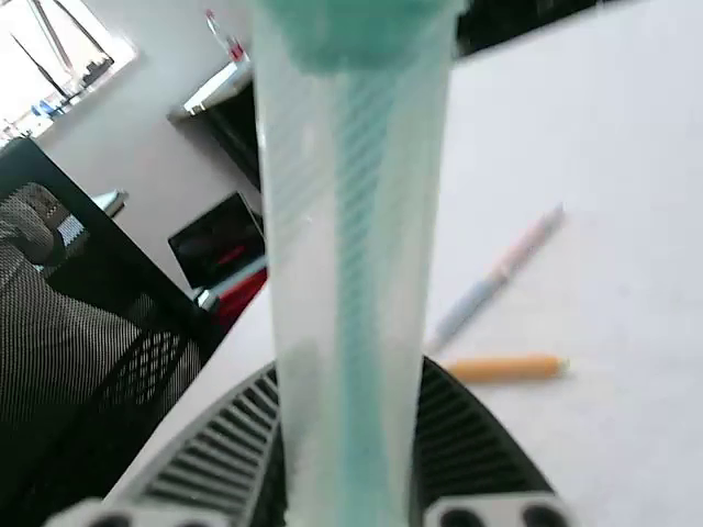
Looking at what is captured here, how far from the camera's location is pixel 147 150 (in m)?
2.274

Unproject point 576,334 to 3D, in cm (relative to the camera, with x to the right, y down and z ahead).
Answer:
(13.0, 4.2, 29.1)

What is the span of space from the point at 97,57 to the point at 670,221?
8.203 ft

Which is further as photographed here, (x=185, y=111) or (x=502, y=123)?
(x=185, y=111)

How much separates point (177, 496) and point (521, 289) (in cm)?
27.7

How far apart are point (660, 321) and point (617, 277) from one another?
0.041 m

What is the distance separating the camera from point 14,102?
6.727 ft

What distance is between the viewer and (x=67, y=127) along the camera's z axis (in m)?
2.089

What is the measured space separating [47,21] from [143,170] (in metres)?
0.718

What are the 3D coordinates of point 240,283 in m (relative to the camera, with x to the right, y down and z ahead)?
(-0.300, 0.055, 1.315)

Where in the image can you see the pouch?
[349, 276]

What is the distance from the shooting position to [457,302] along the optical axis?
1.197ft

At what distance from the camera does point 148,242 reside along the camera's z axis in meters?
2.249

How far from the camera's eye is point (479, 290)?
1.171 ft

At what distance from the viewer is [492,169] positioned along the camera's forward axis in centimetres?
46.2

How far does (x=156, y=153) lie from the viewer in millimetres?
2297

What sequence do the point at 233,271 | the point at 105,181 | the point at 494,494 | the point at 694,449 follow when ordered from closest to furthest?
the point at 494,494
the point at 694,449
the point at 233,271
the point at 105,181

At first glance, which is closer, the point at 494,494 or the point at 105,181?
the point at 494,494
